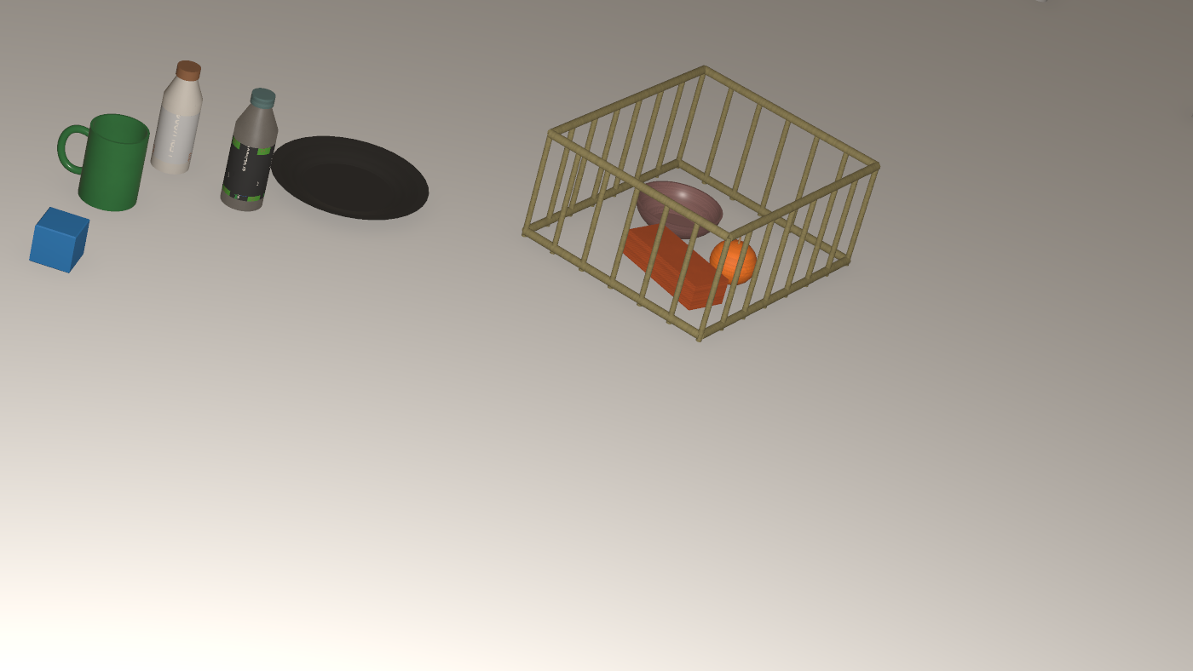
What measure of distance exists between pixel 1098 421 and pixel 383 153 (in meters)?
0.987

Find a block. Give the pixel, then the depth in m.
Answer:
(673, 265), 4.637 m

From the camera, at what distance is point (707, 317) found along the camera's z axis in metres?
4.544

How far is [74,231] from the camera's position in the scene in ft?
14.231

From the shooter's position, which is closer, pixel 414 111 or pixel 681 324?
pixel 681 324

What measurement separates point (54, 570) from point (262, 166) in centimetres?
84.9

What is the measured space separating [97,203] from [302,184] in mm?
293

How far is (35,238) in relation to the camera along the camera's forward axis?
433.8 centimetres

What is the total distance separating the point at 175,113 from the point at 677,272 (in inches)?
26.18

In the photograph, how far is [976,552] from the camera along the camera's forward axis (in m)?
4.300

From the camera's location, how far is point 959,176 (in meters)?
5.117

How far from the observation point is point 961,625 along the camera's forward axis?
13.656 ft

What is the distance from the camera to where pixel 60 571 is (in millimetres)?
3849

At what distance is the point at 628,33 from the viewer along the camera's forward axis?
5255 millimetres

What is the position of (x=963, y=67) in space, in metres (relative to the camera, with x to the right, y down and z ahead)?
(0.546, -0.399, 5.422)

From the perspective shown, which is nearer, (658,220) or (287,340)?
(287,340)

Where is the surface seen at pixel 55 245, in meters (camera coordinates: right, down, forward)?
(-0.644, -0.107, 4.337)

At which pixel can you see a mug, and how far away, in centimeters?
(109, 161), 445.9 centimeters

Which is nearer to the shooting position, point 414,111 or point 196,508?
point 196,508
